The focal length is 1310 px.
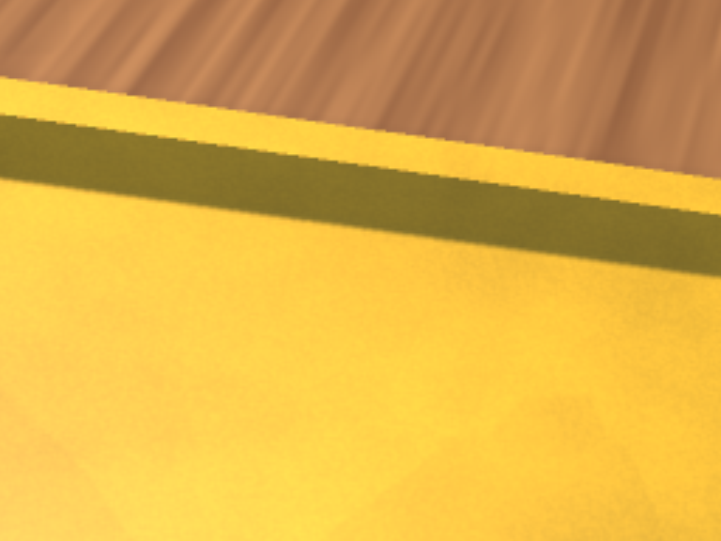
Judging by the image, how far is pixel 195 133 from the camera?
0.604ft

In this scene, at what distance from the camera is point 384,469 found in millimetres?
162

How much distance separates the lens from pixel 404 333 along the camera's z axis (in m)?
0.177

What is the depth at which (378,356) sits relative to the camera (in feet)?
0.571

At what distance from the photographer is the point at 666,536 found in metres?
0.160

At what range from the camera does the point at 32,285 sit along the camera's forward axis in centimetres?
17.6
